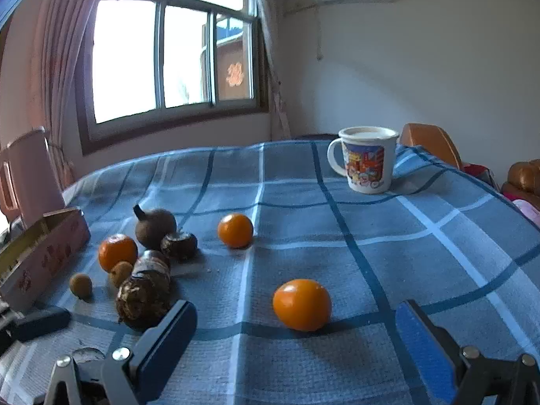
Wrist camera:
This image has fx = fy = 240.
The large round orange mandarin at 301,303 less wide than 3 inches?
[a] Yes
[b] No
[a] Yes
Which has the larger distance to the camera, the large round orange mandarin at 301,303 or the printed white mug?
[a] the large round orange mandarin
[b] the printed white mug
[b] the printed white mug
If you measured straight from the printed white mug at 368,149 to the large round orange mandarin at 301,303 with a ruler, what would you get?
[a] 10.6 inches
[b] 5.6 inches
[a] 10.6 inches
